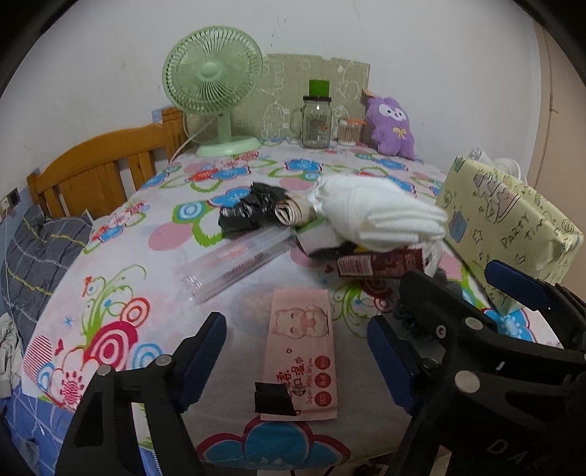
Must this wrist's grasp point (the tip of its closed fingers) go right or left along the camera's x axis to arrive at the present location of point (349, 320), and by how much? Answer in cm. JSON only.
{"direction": "right", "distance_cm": 3.8}

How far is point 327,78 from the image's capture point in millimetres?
516

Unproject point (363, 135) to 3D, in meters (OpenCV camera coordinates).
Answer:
(0.219, -0.385, 0.626)

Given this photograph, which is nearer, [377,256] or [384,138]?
[377,256]

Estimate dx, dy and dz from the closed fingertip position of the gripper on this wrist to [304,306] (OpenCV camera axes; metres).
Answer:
(0.006, 0.000, 0.021)

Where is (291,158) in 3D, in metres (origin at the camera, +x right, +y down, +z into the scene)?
(-0.008, -0.207, 0.450)

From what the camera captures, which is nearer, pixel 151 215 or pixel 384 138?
pixel 151 215

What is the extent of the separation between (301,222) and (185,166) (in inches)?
14.98

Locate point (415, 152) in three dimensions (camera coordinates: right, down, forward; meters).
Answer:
(0.441, -0.380, 0.679)

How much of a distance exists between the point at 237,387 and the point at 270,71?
721 mm

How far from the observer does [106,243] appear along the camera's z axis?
0.212m

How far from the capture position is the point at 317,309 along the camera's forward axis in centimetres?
14.9

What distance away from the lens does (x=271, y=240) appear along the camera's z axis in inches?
7.50

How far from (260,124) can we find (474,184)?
1.996ft

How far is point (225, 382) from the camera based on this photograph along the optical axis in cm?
11.3

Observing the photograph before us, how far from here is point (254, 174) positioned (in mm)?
371

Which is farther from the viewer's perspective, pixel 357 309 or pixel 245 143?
pixel 245 143

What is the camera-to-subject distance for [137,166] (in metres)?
0.577

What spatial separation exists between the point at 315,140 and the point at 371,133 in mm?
200

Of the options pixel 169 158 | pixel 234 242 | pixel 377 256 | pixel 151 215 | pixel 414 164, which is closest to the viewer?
pixel 377 256

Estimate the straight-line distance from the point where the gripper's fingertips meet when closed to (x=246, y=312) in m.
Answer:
0.041

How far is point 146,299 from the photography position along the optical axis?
0.155 meters

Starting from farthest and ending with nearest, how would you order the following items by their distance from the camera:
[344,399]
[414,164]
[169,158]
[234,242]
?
[169,158], [414,164], [234,242], [344,399]

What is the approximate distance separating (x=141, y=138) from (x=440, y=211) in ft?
2.572

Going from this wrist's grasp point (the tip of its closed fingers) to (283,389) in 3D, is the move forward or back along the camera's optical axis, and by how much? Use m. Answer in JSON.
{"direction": "back", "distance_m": 0.025}

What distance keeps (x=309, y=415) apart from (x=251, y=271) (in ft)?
0.397

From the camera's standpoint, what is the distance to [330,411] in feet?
0.318
